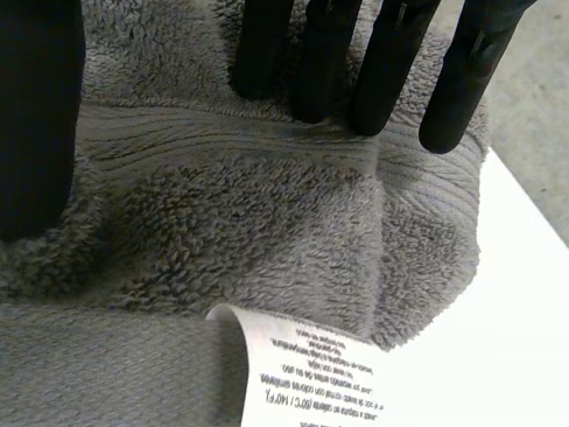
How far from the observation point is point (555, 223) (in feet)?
1.904

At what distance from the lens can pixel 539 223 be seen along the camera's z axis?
54.0 centimetres

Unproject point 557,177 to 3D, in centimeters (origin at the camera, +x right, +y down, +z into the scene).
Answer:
(33.1, -4.3, 56.8)

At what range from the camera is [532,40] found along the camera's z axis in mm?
545

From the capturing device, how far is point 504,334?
388 millimetres

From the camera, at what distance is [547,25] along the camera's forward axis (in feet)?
1.754

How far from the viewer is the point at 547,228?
54.6cm

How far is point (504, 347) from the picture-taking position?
37.8 cm

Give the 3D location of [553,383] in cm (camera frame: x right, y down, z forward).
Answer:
(23.0, 14.5, 40.2)

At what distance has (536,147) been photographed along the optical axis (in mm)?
571

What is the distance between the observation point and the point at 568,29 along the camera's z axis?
1.725ft

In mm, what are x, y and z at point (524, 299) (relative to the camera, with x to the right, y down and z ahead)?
(221, 79, 432)
